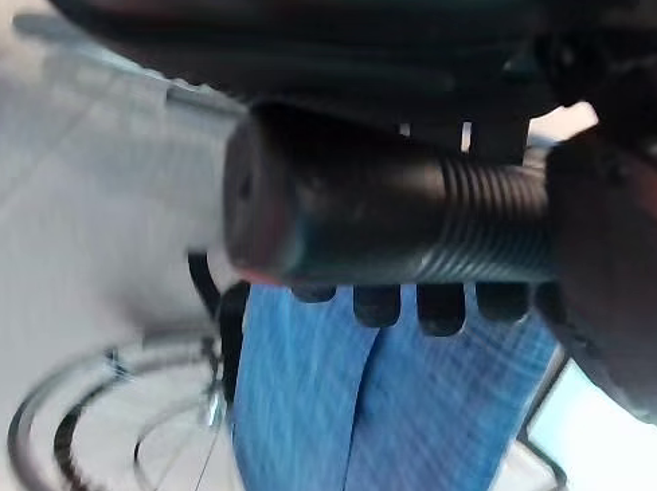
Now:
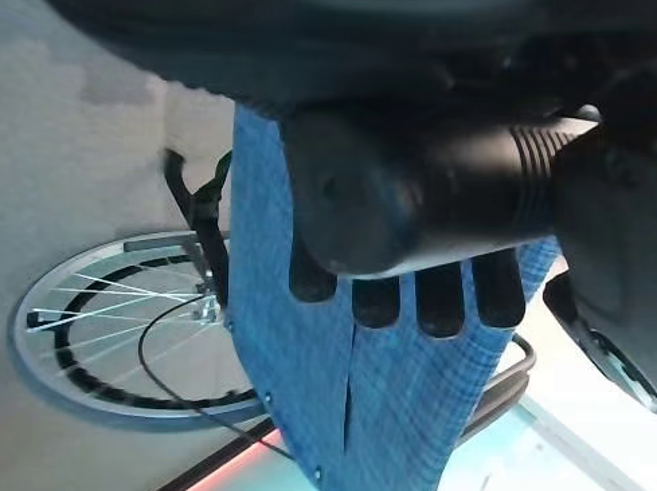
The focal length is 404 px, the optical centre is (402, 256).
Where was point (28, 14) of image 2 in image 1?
[99, 134]
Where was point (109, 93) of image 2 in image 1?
[157, 201]
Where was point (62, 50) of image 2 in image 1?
[123, 165]
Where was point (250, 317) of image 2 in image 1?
[251, 419]
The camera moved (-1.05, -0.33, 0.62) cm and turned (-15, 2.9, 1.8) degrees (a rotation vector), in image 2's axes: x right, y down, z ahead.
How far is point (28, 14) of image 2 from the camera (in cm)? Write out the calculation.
Match in image 1: (99, 134)
Lens distortion: too large to triangulate
Depth: about 51.4 cm
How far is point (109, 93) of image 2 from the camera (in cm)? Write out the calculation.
Match in image 1: (157, 201)
Lens distortion: small
With the camera's turn undone = (157, 201) rotated by (15, -2.9, -1.8) degrees = (105, 92)
Shift in x = 105 - 109 = -4 px, too small to triangulate
Depth: about 61.3 cm
